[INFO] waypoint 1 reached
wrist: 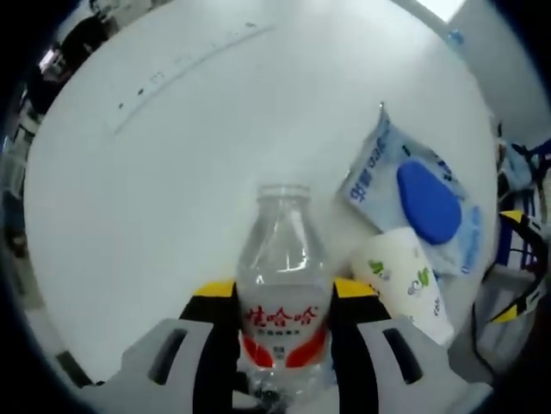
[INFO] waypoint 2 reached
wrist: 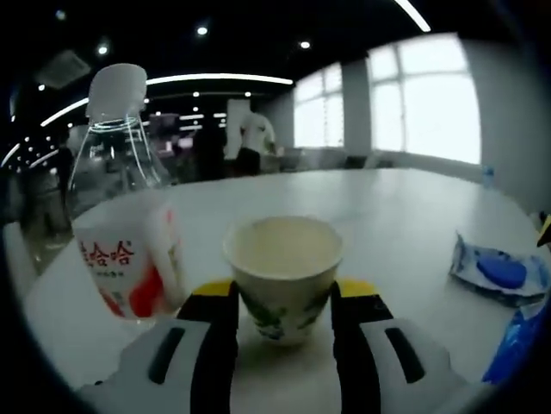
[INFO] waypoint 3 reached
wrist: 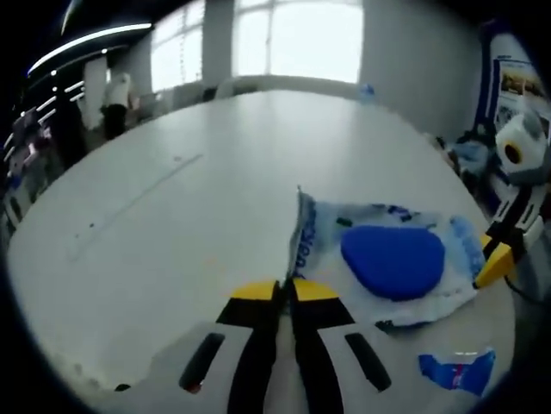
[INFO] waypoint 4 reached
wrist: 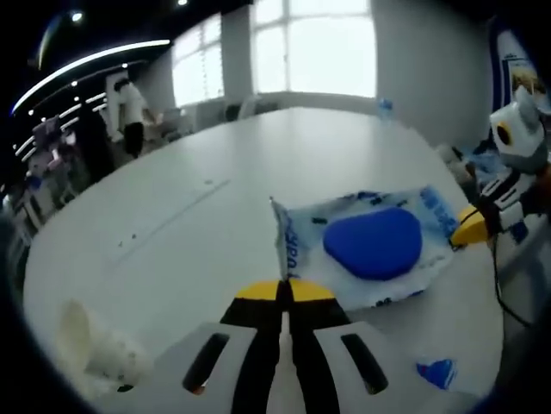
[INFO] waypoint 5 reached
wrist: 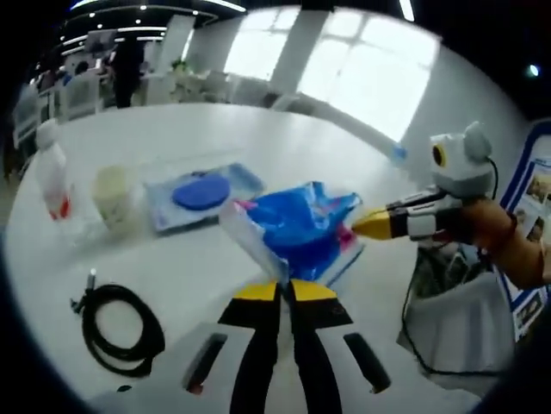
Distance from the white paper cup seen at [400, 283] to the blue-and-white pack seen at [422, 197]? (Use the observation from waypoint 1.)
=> 10.8 centimeters
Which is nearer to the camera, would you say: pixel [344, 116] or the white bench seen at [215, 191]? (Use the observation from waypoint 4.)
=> the white bench seen at [215, 191]
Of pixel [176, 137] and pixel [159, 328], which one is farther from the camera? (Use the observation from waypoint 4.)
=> pixel [176, 137]
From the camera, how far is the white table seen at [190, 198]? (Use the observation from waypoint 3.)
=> 20.1 centimeters
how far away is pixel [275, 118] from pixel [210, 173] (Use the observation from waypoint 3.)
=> 35.3 centimeters
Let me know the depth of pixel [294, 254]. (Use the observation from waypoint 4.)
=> 14.3 centimeters
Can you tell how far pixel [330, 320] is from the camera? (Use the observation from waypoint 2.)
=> 12.2 centimeters
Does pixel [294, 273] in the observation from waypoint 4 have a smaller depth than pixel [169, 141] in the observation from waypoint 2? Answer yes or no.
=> yes
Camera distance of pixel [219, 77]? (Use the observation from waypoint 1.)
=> 15.8 centimeters
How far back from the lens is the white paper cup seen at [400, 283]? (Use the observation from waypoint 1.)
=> 7.7 centimeters
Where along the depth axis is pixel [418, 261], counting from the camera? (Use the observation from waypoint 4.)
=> 13.1 centimeters
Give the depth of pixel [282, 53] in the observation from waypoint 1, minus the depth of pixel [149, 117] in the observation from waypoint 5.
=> -34.0 centimeters
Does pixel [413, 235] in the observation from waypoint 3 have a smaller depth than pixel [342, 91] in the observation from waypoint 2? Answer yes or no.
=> yes
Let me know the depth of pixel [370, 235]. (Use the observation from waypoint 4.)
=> 15.2 centimeters
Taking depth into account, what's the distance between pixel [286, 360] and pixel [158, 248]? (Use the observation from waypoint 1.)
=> 12.5 centimeters
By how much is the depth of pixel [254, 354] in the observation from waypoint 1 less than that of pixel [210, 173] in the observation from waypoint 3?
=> 17.3 centimeters
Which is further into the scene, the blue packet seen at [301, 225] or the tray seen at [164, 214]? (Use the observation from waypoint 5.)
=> the tray
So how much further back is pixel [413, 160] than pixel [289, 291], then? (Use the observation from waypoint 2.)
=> 185.0 centimeters
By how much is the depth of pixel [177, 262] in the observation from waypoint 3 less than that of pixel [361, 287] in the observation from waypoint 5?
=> 13.2 centimeters
